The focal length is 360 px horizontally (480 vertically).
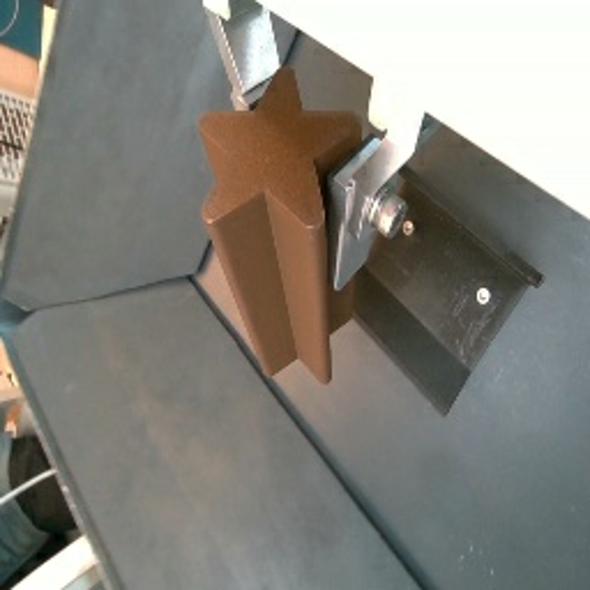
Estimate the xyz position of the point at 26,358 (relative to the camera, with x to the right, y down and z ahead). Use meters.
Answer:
(-0.310, 0.057, 0.422)

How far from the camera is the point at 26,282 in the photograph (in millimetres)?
436

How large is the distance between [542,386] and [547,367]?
12mm

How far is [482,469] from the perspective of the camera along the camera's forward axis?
30.8cm

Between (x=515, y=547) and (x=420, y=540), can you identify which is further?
(x=420, y=540)

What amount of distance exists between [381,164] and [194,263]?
380 mm

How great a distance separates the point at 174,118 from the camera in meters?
0.39

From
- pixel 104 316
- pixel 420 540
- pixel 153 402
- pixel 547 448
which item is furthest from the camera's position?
pixel 104 316

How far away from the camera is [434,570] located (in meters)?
0.33

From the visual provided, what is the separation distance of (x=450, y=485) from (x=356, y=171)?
29.7 cm

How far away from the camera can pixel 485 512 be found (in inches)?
12.16

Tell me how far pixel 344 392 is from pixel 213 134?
28.3cm

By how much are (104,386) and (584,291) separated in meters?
0.46

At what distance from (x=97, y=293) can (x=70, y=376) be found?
84mm

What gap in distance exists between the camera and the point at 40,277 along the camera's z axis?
17.17 inches

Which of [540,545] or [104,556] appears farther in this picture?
[104,556]

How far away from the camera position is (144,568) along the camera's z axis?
33.5cm

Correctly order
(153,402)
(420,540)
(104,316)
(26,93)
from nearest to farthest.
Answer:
(420,540) < (153,402) < (104,316) < (26,93)

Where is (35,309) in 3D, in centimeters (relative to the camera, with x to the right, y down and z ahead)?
(-32.0, 1.4, 45.1)

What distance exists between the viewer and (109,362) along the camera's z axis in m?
0.42

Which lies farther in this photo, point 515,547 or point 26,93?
point 26,93

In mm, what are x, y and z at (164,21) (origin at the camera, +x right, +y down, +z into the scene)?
(-124, -206, 358)

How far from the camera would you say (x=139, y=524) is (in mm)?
350
